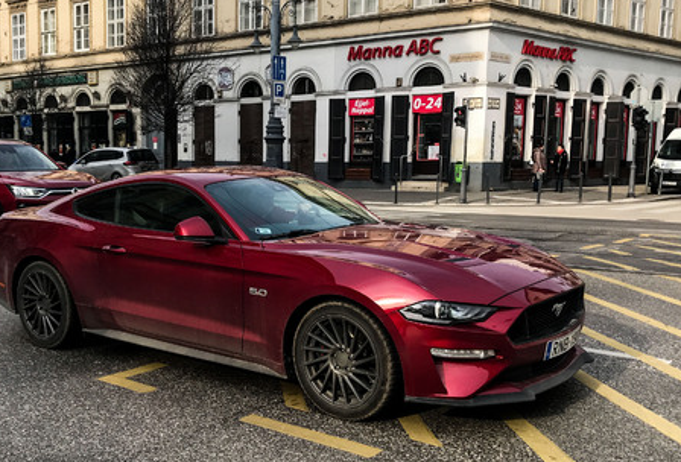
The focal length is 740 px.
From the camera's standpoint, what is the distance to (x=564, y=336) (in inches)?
170

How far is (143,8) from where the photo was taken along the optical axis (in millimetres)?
28267

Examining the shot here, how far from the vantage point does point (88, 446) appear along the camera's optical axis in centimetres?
382

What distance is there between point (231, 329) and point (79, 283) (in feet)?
5.01

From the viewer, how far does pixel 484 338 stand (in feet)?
12.5

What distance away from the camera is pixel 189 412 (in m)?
4.34

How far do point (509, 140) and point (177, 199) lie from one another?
78.6ft

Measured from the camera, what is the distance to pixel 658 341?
6143 millimetres

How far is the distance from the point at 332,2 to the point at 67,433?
2764cm

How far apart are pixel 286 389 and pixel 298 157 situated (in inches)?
1049

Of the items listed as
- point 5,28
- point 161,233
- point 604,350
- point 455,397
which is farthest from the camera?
point 5,28

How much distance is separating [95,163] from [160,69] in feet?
13.8

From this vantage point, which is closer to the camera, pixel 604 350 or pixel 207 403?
pixel 207 403

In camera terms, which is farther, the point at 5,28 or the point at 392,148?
the point at 5,28

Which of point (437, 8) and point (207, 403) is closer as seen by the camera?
point (207, 403)

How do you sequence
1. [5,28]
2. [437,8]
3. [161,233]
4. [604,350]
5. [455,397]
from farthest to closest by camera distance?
1. [5,28]
2. [437,8]
3. [604,350]
4. [161,233]
5. [455,397]

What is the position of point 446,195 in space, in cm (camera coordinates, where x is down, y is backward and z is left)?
(-125, -2621, -368)

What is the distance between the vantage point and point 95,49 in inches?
1491

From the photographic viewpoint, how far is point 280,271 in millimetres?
4290

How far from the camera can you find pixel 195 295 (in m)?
4.69

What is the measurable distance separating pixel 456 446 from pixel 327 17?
90.7ft

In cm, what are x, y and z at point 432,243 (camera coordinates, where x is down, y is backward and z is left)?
(8, -463, -57)

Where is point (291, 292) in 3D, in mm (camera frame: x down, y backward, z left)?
(354, -4235, 285)
